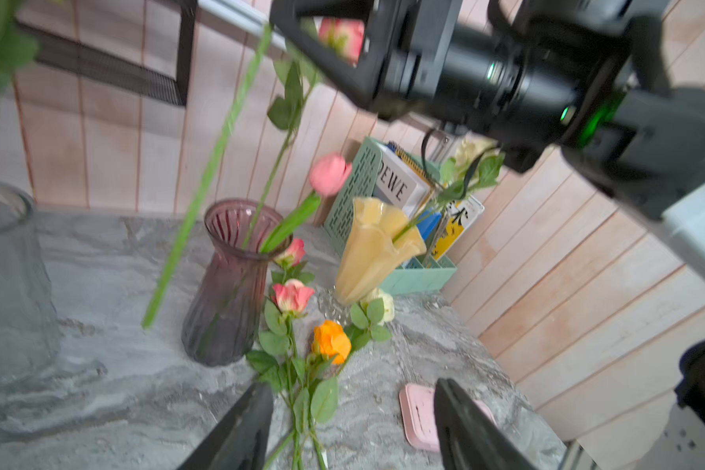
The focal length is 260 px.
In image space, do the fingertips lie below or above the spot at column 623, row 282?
below

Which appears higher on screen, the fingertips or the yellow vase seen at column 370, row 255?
the yellow vase seen at column 370, row 255

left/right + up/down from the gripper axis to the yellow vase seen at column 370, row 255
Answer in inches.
1.1 in right / 5.2 in down

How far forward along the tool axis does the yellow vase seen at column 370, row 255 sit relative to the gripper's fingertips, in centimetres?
31.8 cm

